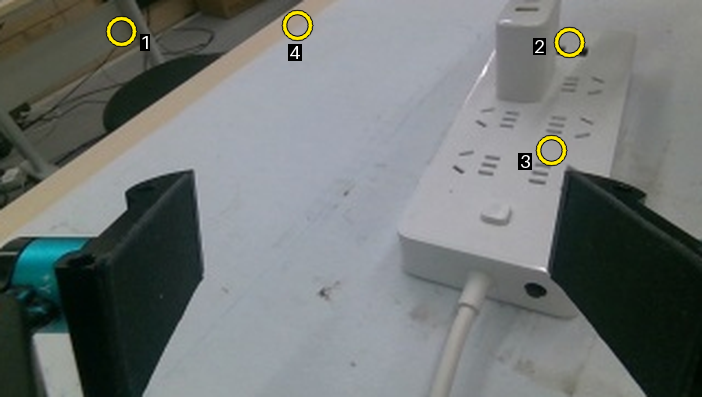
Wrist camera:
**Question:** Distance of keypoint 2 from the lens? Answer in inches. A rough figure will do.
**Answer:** 13 in

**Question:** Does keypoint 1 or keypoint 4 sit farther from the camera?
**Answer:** Keypoint 1

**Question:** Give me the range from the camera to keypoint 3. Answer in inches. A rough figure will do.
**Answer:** 10 in

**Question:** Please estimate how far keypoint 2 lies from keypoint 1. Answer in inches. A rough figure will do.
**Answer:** 85 in

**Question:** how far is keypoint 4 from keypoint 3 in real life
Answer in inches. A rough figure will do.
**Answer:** 16 in

